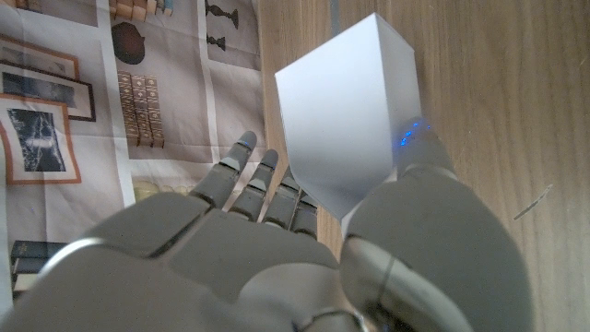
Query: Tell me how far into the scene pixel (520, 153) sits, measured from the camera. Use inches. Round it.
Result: Approx. 7 in
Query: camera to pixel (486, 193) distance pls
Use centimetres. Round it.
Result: Approx. 20 cm
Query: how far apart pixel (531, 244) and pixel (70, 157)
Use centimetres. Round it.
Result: Approx. 57 cm
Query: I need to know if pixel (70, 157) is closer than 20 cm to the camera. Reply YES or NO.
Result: NO
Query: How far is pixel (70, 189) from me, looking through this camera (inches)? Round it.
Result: Approx. 12 in
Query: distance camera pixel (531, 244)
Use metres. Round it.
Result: Approx. 0.18 m
